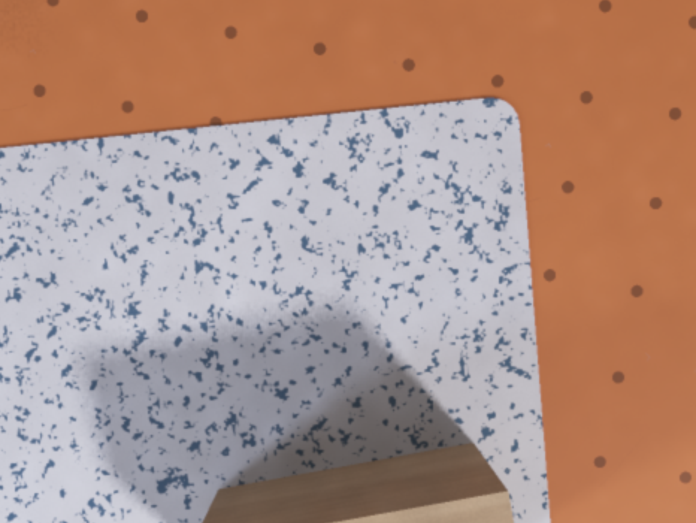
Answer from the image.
How far off is point x=629, y=72 from point x=617, y=504?
[a] 75.8 centimetres
[b] 17.0 centimetres
[c] 35.9 centimetres
-> [b] 17.0 centimetres
Could you estimate how far point x=559, y=99 is from the camera?
[a] 27.3 centimetres
[b] 17.0 centimetres
-> [a] 27.3 centimetres
Give the 3D distance separating point x=559, y=99 and point x=689, y=366.
[a] 11.7 centimetres
[b] 4.8 centimetres
[c] 18.3 centimetres
[d] 7.5 centimetres
-> [a] 11.7 centimetres
Compute the depth of point x=477, y=517 in camera coordinates.
[a] 8.9 centimetres
[b] 14.0 centimetres
[c] 21.8 centimetres
-> [c] 21.8 centimetres
